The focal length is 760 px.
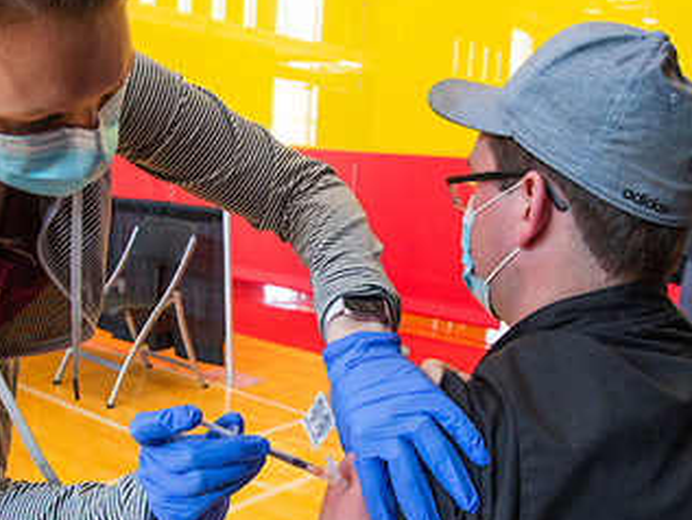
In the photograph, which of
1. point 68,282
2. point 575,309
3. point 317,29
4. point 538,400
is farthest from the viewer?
point 317,29

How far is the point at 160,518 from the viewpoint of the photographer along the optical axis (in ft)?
2.85

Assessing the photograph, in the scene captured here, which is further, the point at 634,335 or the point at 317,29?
the point at 317,29

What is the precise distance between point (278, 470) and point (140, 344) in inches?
55.1

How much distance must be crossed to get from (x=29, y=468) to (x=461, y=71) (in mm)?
4703

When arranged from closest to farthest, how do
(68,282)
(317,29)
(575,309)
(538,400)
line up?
(538,400)
(575,309)
(68,282)
(317,29)

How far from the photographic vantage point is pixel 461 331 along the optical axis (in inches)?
211

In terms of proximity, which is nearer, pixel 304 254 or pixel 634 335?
pixel 634 335

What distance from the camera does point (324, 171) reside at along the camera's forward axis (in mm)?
1340

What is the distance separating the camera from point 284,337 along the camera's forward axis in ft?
19.1

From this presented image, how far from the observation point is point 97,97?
2.80ft

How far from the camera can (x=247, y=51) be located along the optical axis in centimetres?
715

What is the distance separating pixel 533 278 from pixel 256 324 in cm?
521

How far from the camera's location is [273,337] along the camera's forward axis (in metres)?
5.89

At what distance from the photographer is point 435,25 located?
6.67 meters

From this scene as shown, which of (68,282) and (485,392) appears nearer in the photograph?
(485,392)

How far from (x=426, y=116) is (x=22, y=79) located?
19.2 ft

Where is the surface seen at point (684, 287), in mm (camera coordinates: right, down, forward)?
(1201, 103, 2651)

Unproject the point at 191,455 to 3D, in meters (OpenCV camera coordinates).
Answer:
(-0.17, 0.22, 0.86)

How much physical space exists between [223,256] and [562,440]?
4.01m

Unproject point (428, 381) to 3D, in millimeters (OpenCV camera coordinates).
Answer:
(88, 128, 783)

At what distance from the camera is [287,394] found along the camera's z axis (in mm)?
4549

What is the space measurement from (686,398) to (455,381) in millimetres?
224
